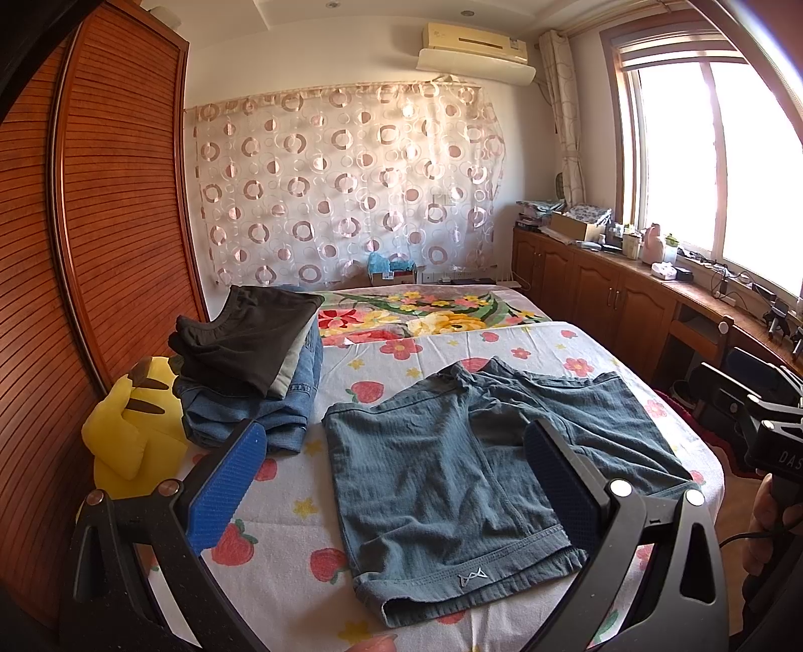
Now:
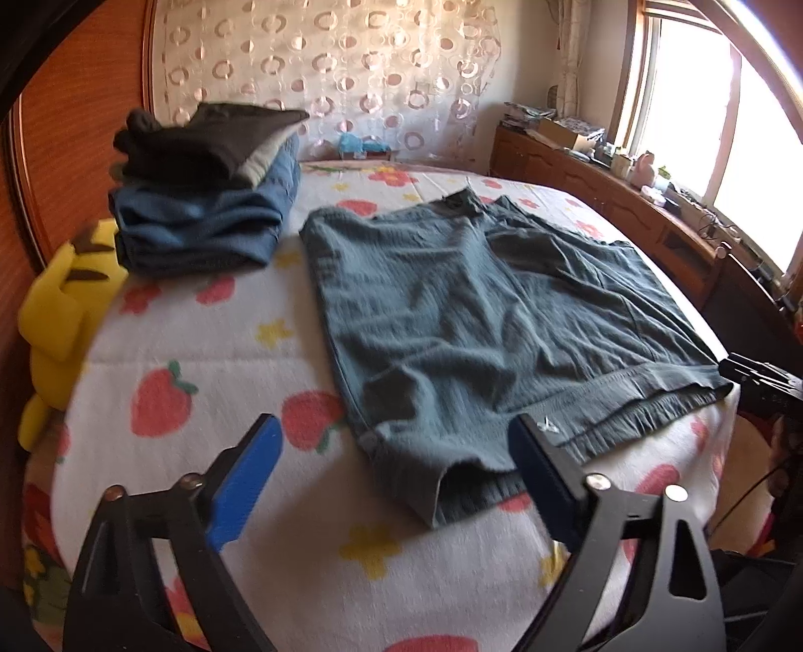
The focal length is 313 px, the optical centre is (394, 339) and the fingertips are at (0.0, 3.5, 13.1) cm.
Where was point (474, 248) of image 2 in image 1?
[454, 431]
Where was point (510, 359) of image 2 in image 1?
[458, 530]
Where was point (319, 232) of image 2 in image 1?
[335, 429]
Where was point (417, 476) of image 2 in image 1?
[373, 603]
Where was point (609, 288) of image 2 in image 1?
[576, 441]
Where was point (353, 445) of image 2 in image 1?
[351, 581]
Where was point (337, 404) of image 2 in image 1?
[343, 556]
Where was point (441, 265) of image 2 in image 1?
[423, 454]
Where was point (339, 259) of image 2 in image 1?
[348, 454]
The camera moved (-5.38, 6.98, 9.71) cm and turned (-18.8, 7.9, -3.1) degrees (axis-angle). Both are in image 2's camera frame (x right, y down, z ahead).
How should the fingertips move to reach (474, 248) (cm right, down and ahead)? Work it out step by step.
Match in image 1: (454, 431)
Lens distortion: too large to triangulate
Depth ≈ 25.7 cm
Right of the camera ≈ 7.0 cm
Down from the camera ≈ -7.9 cm
From the fingertips = (right, down, depth) - fingertips = (7.0, -7.9, 25.7) - (0.0, 3.5, 13.1) = (7.0, -11.4, 12.6) cm
Would the fingertips close on that exact spot? no
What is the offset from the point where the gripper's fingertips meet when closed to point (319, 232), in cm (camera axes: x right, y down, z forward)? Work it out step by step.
Match in image 1: (335, 429)
Lens distortion: too large to triangulate
Depth ≈ 23.6 cm
Right of the camera ≈ -6.0 cm
Down from the camera ≈ -8.6 cm
From the fingertips = (right, down, depth) - fingertips = (-6.0, -8.6, 23.6) - (0.0, 3.5, 13.1) = (-6.0, -12.1, 10.5) cm
Would the fingertips close on that exact spot? no
